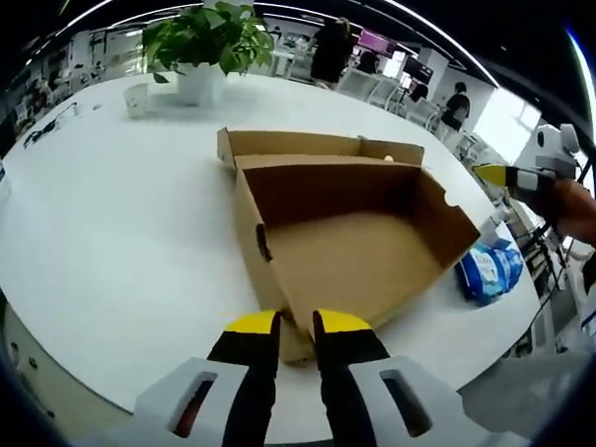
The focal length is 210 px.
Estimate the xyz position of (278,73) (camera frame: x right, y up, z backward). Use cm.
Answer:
(-31.0, 239.2, -269.8)

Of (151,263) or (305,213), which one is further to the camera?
(305,213)

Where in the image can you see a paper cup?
(136,99)

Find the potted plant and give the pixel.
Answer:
[207,38]

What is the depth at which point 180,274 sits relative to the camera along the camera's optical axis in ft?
0.602

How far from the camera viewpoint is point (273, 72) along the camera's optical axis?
255.7 cm

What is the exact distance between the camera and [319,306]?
190 millimetres

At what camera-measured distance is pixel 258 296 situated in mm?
173

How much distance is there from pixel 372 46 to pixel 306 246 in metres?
3.517

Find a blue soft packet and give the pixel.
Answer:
(490, 270)

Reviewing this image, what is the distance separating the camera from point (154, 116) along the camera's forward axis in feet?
1.246

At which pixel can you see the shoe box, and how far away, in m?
[350, 241], 0.257 m

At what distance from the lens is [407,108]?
2507 millimetres

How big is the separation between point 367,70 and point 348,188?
2869 millimetres

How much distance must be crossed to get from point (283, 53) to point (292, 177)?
3.212 m

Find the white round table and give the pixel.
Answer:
[104, 231]

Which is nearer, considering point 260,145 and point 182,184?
point 182,184

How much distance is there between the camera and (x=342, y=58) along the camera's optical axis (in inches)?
77.61

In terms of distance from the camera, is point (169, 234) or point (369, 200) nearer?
point (169, 234)

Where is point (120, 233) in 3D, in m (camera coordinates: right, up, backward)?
(-0.217, -0.013, -0.186)

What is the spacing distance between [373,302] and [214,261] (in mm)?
175

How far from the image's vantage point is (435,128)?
2.835 m
